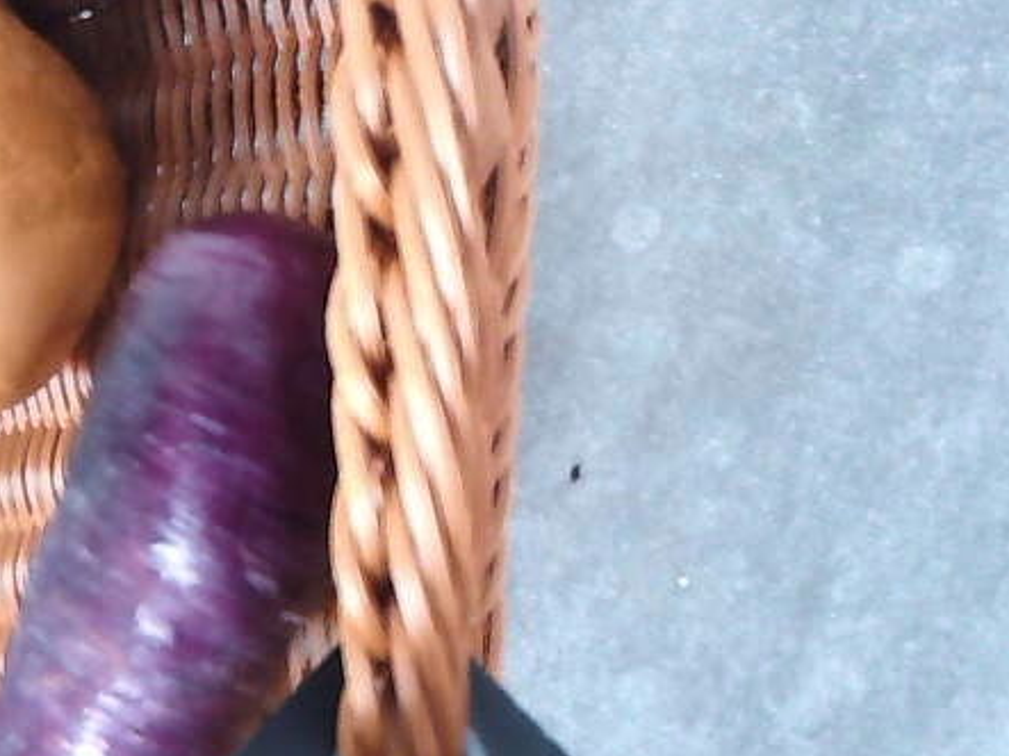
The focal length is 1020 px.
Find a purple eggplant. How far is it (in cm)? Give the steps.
Location: (183, 552)
Edges: (55, 517), (297, 605)
Apparent size = √((297 - 55)² + (605 - 517)²) = 258 px
Actual size ≈ 3.7 cm
Depth = focal length × actual size / apparent size = 1020 × 3.7 / 258 = 14.6 cm
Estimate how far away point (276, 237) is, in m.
0.144
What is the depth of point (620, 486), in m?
0.237
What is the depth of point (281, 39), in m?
0.183
